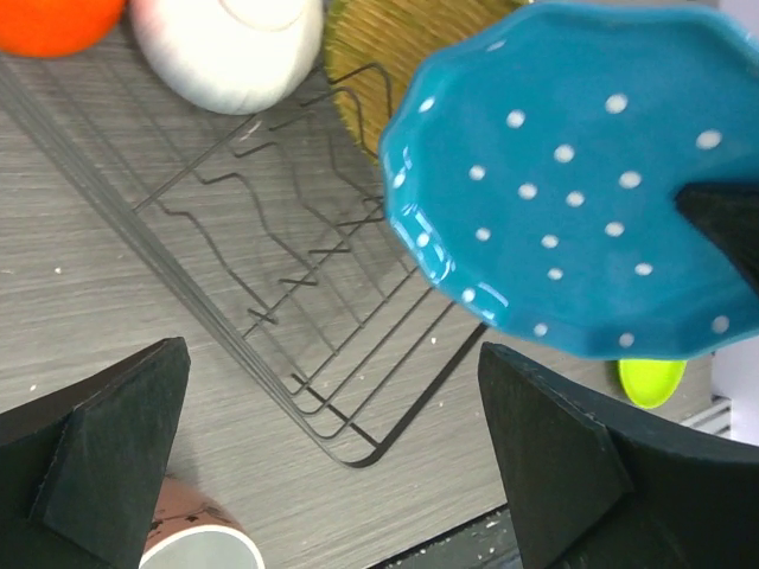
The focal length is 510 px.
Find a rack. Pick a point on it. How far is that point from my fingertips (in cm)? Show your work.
Where the fingertips would meet: at (329, 349), depth ≈ 14.9 cm
Rack: at (293, 277), depth ≈ 39.3 cm
Ahead = object depth - fingertip depth = 39.3 - 14.9 = 24.4 cm
Right of the fingertips ≈ -3.3 cm
Down from the fingertips ≈ -2.4 cm
Total distance = √(ahead² + right² + down²) = √(24.4² + (-3.3)² + (-2.4)²) = 24.7 cm
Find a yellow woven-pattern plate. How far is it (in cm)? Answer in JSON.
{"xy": [390, 32], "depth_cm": 32.1}
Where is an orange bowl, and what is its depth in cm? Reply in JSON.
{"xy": [34, 29], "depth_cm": 26.0}
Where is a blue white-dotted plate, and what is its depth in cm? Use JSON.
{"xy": [597, 106], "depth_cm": 20.6}
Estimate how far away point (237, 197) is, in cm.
36.7
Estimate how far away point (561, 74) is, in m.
0.20
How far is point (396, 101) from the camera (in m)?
0.36
